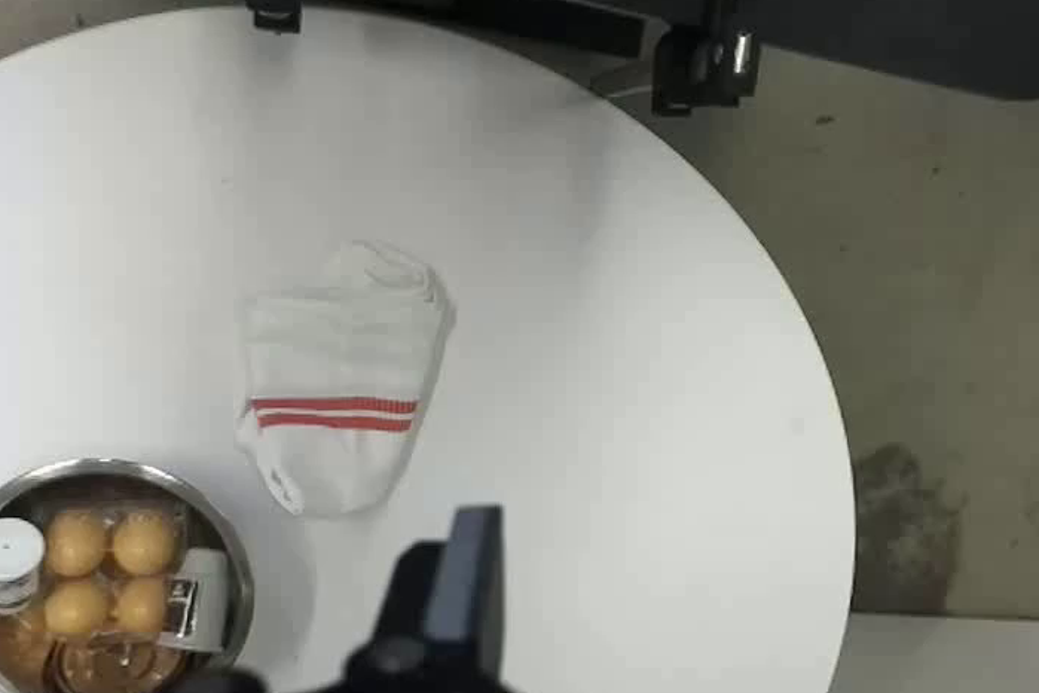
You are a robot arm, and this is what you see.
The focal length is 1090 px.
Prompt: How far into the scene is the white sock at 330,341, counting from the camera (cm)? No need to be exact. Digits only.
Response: 78

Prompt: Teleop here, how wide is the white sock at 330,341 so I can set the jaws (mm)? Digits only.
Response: 134

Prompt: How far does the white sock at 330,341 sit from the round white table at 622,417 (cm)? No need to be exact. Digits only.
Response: 23

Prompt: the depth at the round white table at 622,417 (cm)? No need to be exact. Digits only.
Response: 85

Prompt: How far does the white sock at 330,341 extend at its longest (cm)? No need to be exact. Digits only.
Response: 20

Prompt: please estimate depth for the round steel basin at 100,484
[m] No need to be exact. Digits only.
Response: 0.78

